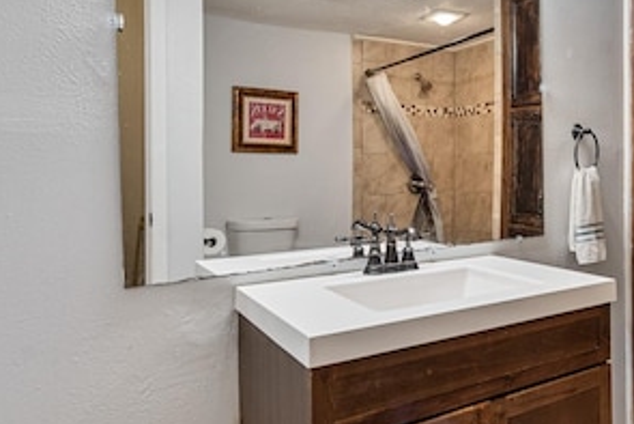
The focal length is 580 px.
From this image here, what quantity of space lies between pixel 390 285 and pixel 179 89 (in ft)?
2.48

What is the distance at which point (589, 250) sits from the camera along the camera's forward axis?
6.56 ft

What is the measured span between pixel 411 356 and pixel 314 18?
3.23 feet

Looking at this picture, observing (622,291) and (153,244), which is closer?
(153,244)

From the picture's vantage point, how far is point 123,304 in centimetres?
147

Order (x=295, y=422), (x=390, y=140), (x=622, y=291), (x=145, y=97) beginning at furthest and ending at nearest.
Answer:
(x=622, y=291) → (x=390, y=140) → (x=145, y=97) → (x=295, y=422)

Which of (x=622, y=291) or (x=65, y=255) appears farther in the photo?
(x=622, y=291)

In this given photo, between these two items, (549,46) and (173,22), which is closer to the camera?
(173,22)

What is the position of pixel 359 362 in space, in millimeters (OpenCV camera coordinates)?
(95, 296, 1180)

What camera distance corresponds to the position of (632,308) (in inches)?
85.6

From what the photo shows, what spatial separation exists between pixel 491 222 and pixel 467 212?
107mm

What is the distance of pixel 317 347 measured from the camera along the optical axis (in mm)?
1132

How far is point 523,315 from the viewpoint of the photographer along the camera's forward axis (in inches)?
51.8

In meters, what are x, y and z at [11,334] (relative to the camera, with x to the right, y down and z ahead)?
(-0.61, 0.25, 1.39)

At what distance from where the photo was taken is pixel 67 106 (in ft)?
4.56

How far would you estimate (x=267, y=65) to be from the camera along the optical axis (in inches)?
63.5

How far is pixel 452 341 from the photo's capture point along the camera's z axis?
1.26 meters

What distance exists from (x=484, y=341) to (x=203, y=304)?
70cm

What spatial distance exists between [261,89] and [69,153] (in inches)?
18.7

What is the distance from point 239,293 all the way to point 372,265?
39 centimetres

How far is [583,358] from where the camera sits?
1.42 meters

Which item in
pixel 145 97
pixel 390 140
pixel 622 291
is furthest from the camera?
pixel 622 291

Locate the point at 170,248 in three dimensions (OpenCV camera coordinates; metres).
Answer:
(-0.33, 0.08, 1.51)
